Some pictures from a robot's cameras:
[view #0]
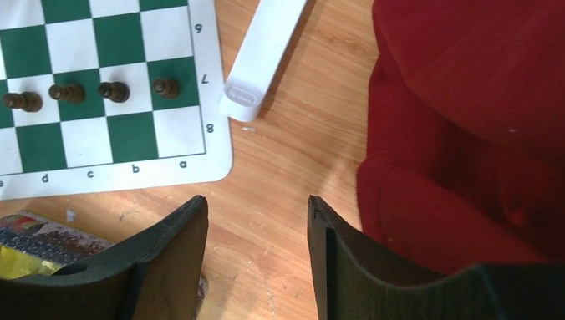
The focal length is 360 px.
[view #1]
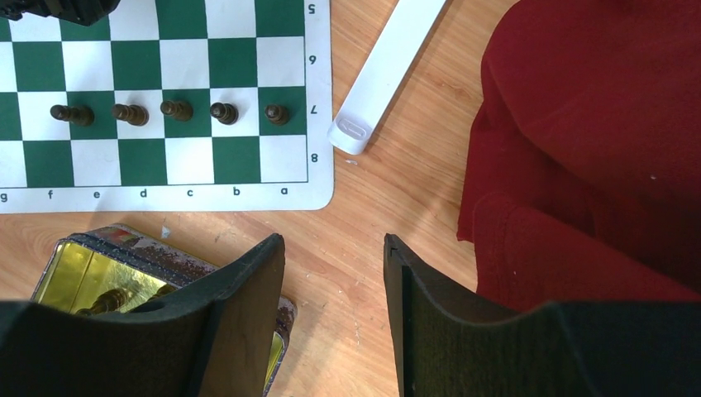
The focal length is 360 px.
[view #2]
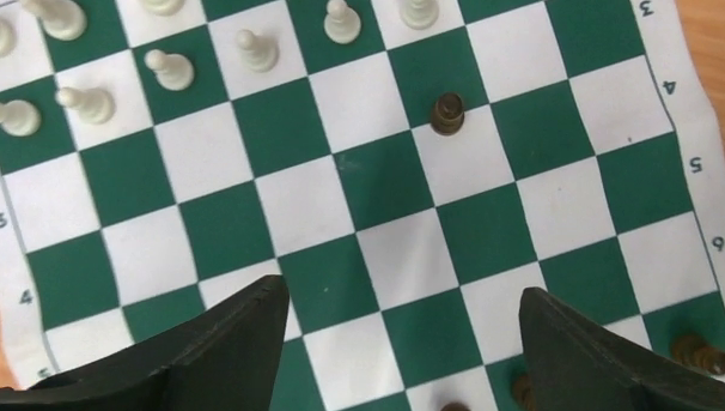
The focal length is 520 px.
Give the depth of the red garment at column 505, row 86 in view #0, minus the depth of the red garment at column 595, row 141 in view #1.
-0.033 metres
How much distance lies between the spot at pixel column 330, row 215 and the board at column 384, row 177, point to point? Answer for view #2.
roughly 0.030 metres
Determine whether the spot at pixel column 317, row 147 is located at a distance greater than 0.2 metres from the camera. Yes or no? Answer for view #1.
yes
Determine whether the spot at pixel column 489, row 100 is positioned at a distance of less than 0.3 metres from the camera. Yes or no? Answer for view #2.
yes
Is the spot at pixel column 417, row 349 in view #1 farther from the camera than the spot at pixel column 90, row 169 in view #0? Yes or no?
no
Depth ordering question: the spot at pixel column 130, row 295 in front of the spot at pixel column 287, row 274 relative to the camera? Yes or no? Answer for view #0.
yes
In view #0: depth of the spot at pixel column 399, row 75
roughly 0.239 metres
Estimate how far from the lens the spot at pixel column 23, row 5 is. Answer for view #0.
roughly 0.261 metres
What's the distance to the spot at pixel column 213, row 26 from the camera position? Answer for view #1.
roughly 0.266 metres
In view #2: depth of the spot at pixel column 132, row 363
roughly 0.086 metres
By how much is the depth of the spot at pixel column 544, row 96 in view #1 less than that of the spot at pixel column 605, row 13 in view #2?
0.030 metres
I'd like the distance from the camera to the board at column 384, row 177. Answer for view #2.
roughly 0.232 metres
